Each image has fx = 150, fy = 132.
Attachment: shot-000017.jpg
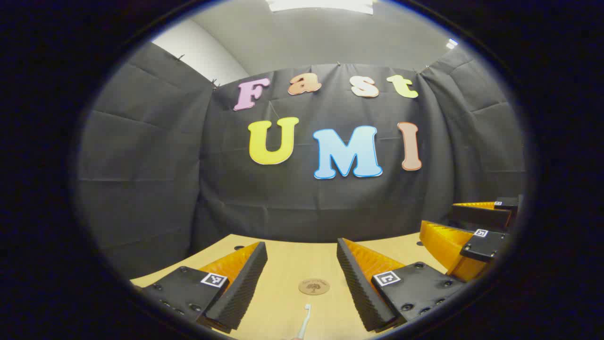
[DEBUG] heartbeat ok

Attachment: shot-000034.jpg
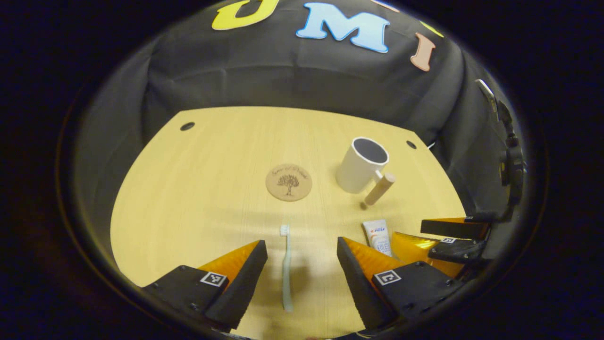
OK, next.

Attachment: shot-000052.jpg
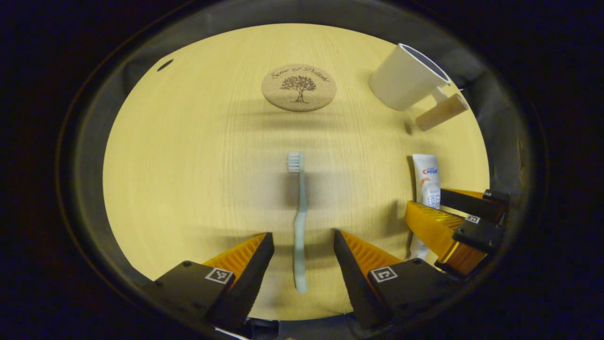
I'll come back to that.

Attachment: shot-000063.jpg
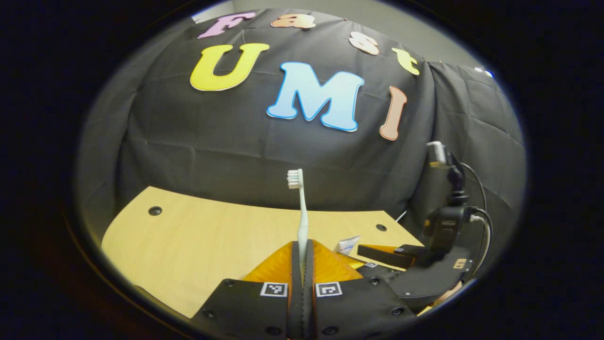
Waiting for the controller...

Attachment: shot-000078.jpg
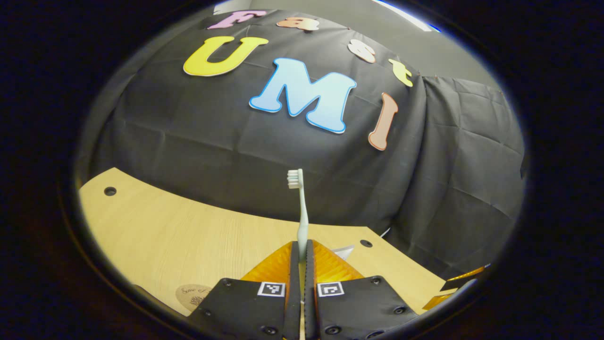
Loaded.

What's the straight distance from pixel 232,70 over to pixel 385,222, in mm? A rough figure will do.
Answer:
1368
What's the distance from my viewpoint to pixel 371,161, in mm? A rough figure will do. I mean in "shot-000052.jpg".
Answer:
176
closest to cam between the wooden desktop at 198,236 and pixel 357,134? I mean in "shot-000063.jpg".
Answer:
wooden desktop at 198,236
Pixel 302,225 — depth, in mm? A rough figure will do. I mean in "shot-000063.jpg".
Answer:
151
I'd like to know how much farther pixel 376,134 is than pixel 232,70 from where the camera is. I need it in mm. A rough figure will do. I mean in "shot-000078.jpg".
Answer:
276
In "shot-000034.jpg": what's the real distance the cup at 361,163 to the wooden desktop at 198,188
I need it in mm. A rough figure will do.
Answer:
356
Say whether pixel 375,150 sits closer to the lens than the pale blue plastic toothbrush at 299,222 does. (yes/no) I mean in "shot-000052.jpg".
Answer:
No.
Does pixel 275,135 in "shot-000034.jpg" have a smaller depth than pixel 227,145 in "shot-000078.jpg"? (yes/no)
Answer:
Yes.
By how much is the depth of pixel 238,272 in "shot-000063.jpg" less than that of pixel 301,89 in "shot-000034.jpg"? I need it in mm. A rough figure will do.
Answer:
338
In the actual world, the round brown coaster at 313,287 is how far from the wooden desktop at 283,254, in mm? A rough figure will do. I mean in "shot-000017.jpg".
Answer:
311
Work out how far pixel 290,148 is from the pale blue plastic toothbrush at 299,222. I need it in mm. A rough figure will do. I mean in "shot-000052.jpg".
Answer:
94
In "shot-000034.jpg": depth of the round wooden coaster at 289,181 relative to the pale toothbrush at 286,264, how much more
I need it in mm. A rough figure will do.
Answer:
126
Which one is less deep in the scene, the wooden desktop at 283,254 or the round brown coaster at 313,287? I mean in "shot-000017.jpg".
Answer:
round brown coaster
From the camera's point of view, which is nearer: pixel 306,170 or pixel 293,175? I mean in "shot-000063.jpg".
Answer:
pixel 293,175
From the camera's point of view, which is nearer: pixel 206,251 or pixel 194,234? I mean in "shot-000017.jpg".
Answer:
pixel 206,251
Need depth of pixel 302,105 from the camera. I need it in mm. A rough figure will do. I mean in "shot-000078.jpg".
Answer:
590
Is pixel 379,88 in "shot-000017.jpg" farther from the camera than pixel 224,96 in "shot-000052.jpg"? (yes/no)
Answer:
Yes.
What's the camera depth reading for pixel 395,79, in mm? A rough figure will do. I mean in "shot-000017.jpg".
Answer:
903
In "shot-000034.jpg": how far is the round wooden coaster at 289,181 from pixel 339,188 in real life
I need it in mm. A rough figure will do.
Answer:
118
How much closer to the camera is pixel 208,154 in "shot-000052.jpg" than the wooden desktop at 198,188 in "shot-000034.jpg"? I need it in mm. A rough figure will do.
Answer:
127
